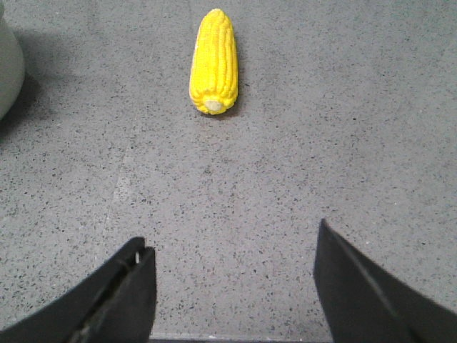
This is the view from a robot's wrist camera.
What's the hand-relative offset to the corn at [213, 85]?
left: 1.8 centimetres / up: 2.0 centimetres / forward: 25.9 centimetres
